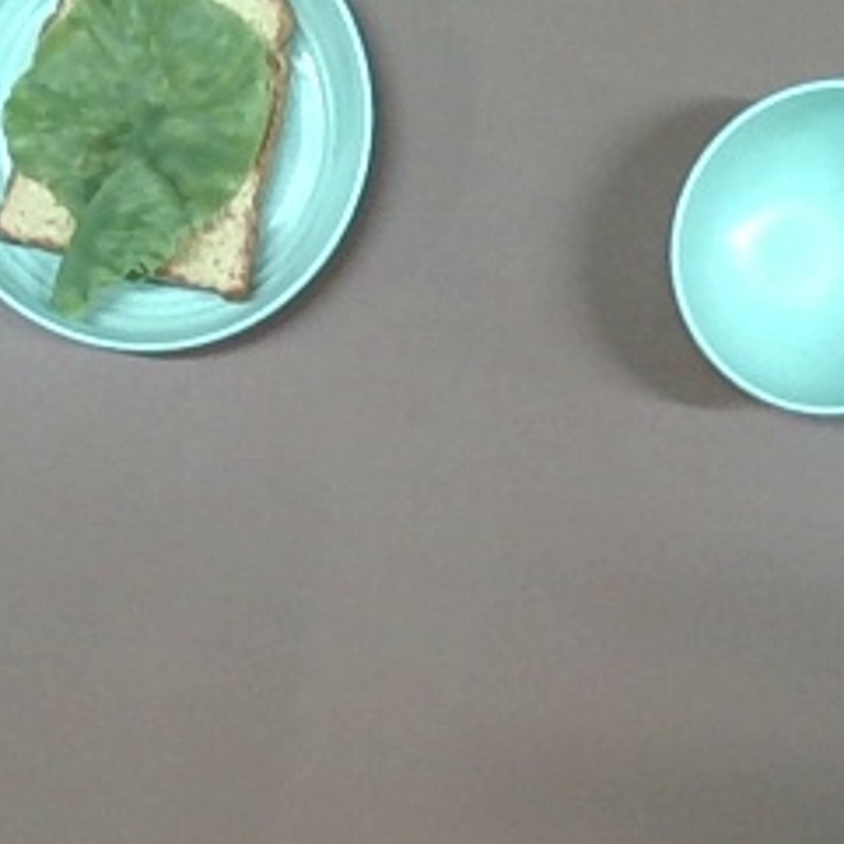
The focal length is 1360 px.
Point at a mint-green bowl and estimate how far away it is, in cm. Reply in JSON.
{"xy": [838, 208], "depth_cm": 59.3}
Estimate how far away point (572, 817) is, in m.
0.647
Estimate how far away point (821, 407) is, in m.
0.569
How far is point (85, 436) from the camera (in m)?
0.629
